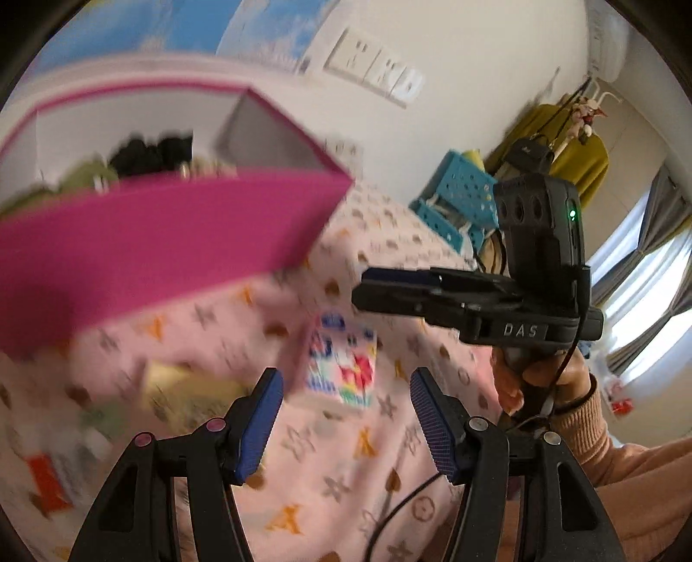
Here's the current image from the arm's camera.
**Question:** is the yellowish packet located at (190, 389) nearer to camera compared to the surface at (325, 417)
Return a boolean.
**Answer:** True

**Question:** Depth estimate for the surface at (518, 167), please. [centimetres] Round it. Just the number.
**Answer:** 83

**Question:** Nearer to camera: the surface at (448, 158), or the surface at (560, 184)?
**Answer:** surface at (560, 184)

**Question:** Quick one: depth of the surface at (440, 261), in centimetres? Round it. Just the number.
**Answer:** 41

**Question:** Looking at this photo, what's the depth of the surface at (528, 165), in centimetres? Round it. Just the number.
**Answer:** 77

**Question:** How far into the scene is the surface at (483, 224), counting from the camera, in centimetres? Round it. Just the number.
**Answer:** 75

